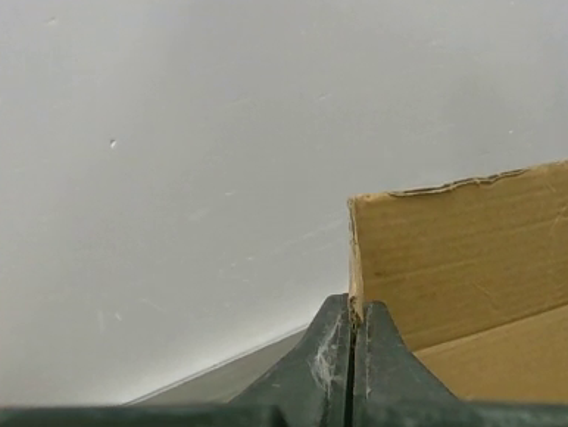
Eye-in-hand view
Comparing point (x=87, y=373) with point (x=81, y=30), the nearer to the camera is point (x=81, y=30).
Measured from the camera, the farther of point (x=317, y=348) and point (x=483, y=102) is point (x=483, y=102).
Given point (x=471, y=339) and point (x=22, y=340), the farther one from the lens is point (x=22, y=340).
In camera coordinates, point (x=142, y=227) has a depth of 53.6 centimeters.
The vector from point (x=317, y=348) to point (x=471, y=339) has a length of 9.8 centimeters.
